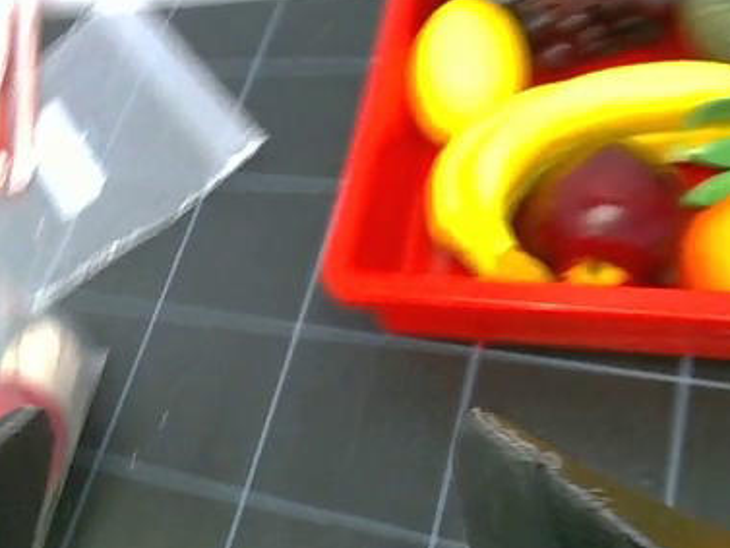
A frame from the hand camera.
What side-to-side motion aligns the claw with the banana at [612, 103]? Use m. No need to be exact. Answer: Just about 0.18 m to the right.
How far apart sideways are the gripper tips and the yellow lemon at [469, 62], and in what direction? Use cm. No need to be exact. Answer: Close to 12 cm to the right.
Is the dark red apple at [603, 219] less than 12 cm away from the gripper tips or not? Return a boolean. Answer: False
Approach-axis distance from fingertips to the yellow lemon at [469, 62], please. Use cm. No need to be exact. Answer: I'd say 32 cm.
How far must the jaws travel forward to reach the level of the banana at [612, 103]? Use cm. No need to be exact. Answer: Estimated 26 cm.
